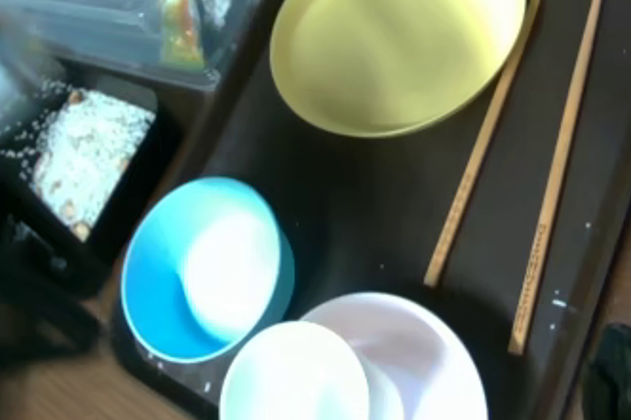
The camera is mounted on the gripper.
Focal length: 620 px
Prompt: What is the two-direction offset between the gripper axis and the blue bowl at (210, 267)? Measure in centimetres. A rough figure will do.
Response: 5cm left, then 18cm down

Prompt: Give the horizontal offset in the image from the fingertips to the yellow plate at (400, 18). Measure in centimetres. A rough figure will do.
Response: 9cm right

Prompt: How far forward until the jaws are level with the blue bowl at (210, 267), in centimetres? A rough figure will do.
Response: approx. 29cm

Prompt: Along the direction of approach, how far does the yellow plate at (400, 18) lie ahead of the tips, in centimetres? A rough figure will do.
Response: approx. 38cm

